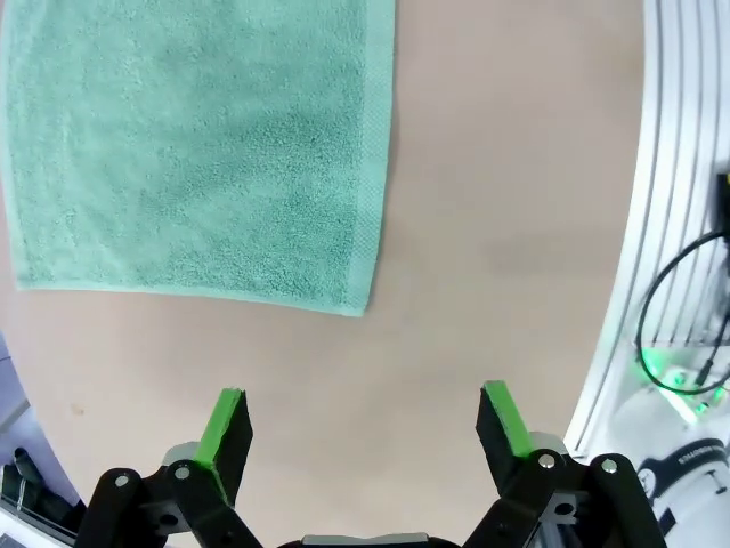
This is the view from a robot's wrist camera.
What's the distance to point (551, 30) from the camera position? I'd estimate 8 inches.
What's the distance from my viewpoint to point (288, 371)? 12 inches, roughly.
From the camera, how far is point (410, 97)? Close to 9 inches.
Tell me if point (414, 134) is nearer to the camera than 20 inches. Yes.
What's the camera's distance to point (361, 297)? 11 inches, roughly.
Estimate the distance from the camera to point (397, 228). Roughly 10 inches.
